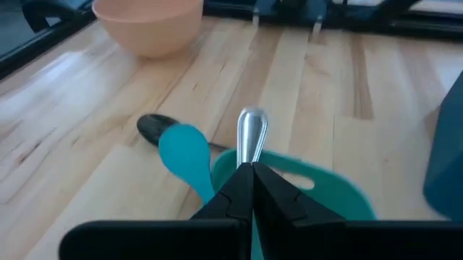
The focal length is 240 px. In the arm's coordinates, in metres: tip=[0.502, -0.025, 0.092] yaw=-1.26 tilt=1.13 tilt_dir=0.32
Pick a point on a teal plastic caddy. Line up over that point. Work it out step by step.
Teal plastic caddy: at (329, 189)
Spot straight below the gripper: (249, 246)
Gap right in the picture ~ 0.054 m
Gap up in the picture ~ 0.021 m
Picture right, in the arm's axes = (cos(yaw), sin(yaw)) = (cos(-1.26), sin(-1.26)) = (0.306, -0.952)
Picture up, in the arm's axes = (-sin(yaw), cos(yaw)) = (0.952, 0.306)
Move = gap right * picture right + gap up * picture up = 0.054 * (0.306, -0.952) + 0.021 * (0.952, 0.306) = (0.037, -0.045) m
New position = tip + move = (0.502, -0.025) + (0.037, -0.045) = (0.539, -0.070) m
Length of the move = sqrt(0.037**2 + (-0.045)**2) = 0.058 m
Lined up already (within 0.02 m)? 0.058 >= 0.02, so no
